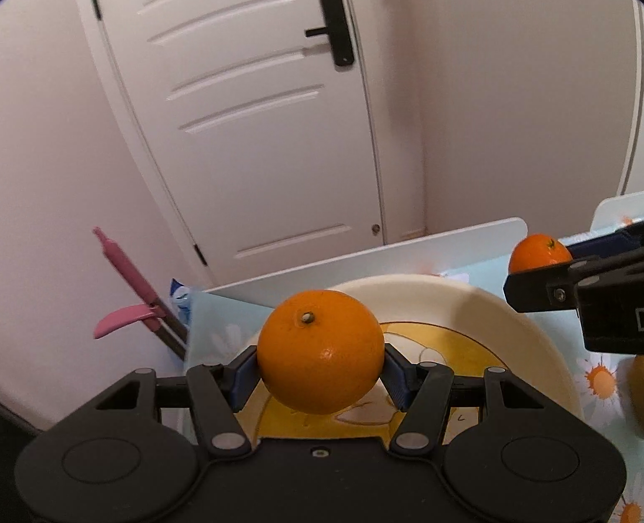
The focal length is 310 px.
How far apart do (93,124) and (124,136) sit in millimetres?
168

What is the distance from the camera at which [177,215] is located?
1.105 meters

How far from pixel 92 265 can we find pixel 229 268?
2.302ft

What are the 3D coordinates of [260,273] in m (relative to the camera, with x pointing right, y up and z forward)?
(-0.272, -0.051, 1.362)

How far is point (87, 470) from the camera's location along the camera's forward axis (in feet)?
0.124

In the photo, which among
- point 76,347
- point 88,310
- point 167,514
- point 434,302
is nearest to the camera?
point 167,514

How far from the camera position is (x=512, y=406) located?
7.6 centimetres

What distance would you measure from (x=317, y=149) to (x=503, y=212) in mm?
645

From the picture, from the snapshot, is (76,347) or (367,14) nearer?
(76,347)

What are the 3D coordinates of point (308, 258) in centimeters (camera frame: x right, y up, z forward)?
(-5.9, 1.3, 135.1)

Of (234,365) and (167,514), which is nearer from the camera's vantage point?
(167,514)

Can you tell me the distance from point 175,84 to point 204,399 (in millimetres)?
1057

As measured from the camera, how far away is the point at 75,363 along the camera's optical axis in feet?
1.628

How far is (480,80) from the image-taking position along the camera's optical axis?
1.933 feet

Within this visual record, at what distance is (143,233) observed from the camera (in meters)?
0.934

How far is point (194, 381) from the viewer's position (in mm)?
86

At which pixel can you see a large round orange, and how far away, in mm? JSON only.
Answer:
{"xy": [320, 351], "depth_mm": 118}

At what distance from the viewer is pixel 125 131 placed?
0.852 meters
